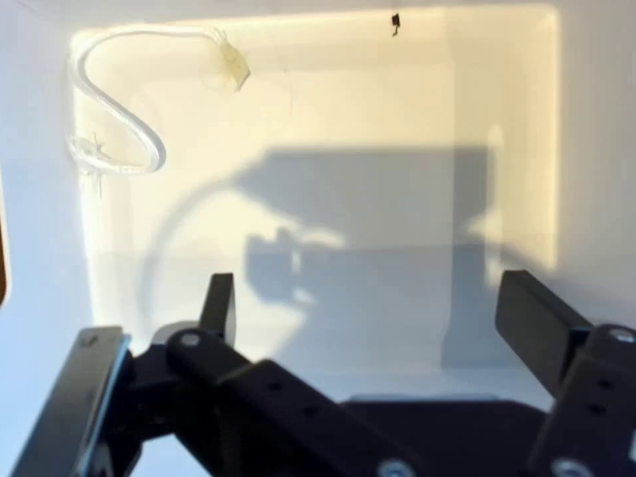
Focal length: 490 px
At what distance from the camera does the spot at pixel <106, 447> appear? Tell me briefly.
About 8.4 cm.
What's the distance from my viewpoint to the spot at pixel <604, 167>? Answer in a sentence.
The camera is 33.2 cm from the spot at pixel <604, 167>.
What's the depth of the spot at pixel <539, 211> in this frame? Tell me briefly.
About 36.9 cm from the camera.
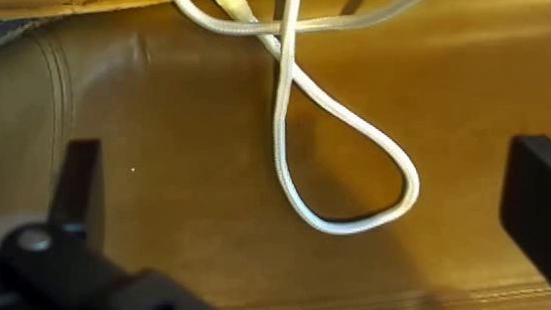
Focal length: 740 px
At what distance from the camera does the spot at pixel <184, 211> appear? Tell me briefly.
About 42.7 cm.
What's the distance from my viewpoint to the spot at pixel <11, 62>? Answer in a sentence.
The camera is 32.6 cm from the spot at pixel <11, 62>.
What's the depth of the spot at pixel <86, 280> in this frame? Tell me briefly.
About 10.5 cm from the camera.
